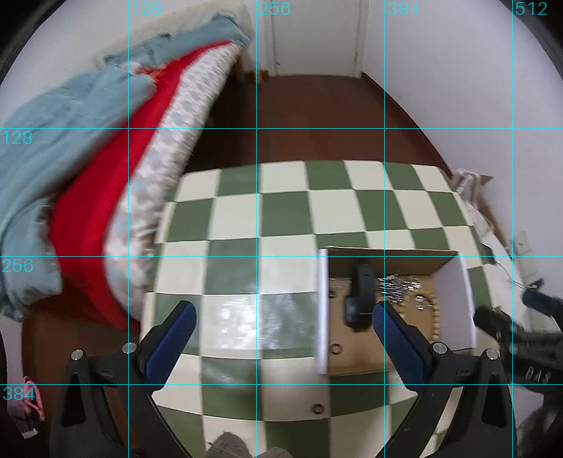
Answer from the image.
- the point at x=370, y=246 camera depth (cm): 28.5
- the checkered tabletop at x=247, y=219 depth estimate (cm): 31.4
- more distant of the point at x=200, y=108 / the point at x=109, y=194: point at x=200, y=108
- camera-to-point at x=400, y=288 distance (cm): 24.8
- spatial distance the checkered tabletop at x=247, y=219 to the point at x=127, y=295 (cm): 24.3
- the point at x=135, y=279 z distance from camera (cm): 28.3
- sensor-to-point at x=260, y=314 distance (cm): 24.7
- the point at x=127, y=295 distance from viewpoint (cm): 28.4
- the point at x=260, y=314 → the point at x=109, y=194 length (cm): 34.9
